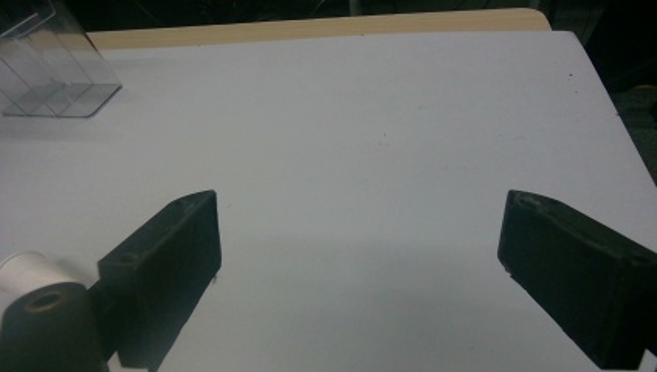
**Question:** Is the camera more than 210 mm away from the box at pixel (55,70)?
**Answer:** yes

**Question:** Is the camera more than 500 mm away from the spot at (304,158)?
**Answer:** no

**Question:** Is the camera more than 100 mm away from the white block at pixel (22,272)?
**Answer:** yes

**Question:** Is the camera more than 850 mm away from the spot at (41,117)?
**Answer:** no

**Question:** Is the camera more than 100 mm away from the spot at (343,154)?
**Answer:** yes

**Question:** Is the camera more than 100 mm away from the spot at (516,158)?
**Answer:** yes

